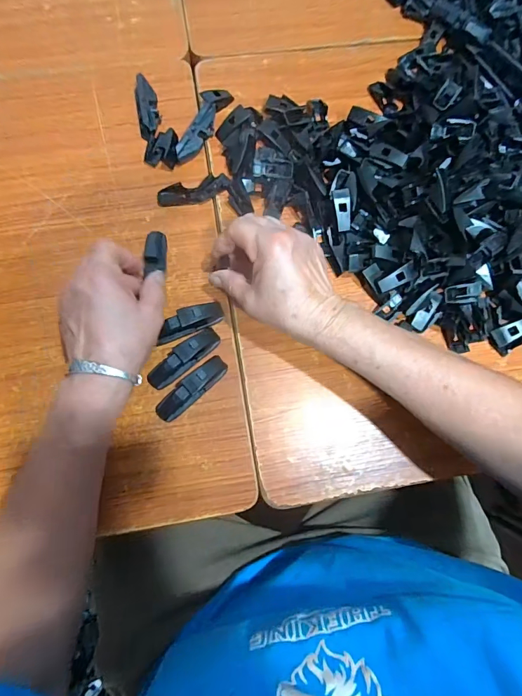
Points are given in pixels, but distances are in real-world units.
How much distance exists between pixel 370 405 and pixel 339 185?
22.6cm

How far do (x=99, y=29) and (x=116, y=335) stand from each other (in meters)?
0.416

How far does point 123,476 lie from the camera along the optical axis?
14.13 inches

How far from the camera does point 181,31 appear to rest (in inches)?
19.12

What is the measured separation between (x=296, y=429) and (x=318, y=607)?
0.142m

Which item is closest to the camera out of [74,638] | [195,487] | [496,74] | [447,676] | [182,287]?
[447,676]

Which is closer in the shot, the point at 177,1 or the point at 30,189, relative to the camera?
the point at 30,189

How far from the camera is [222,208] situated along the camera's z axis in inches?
16.71

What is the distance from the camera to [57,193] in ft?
1.402

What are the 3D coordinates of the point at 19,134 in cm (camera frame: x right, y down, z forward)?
(-26.8, -23.7, 44.5)

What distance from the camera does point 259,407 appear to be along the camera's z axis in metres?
0.377

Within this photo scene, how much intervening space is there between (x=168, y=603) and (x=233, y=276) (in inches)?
12.96

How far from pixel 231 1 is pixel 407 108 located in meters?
0.258

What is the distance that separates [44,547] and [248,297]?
0.235m

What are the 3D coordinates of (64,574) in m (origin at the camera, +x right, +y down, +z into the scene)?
(-0.134, 0.154, 0.273)

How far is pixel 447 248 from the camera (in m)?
0.397

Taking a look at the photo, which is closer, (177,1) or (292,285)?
(292,285)

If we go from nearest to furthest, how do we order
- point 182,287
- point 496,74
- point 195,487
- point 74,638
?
point 74,638, point 195,487, point 182,287, point 496,74

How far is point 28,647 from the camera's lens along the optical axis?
0.816ft

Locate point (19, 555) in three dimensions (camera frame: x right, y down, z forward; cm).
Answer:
(-15.9, 13.7, 26.5)

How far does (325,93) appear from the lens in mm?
473

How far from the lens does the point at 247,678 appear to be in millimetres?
233

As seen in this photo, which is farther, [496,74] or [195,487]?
[496,74]
